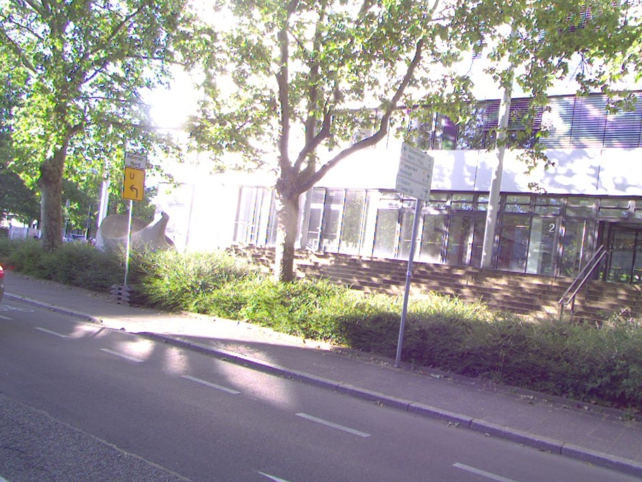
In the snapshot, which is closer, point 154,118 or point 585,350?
point 585,350

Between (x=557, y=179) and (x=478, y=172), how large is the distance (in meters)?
3.41

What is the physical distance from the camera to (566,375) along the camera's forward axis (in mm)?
7553

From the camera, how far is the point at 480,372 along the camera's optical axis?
8426 mm

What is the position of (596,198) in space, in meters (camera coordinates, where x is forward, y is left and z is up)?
(19.53, -10.33, 1.58)

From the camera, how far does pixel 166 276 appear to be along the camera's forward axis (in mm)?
13549

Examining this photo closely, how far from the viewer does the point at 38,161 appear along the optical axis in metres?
20.6

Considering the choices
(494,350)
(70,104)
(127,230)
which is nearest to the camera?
(494,350)

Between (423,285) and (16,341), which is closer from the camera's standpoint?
(16,341)

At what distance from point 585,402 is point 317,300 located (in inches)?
219

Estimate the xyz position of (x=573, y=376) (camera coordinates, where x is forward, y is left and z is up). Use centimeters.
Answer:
(745, -367, -189)

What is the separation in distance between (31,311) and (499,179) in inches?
534

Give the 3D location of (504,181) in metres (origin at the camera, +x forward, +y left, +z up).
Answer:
(21.70, -7.46, 2.35)

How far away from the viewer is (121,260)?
14.8 metres

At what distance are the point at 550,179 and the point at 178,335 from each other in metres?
15.8

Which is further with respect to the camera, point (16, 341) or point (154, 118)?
point (154, 118)

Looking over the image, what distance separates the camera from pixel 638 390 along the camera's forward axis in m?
6.70

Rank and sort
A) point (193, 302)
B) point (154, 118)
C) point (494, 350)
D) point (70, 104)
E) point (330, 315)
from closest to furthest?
point (494, 350) → point (330, 315) → point (193, 302) → point (70, 104) → point (154, 118)

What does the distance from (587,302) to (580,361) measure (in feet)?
24.2

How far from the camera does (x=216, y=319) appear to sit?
482 inches

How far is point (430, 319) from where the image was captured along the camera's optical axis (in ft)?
31.7

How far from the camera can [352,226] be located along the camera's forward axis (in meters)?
36.9

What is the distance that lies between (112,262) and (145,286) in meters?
1.78
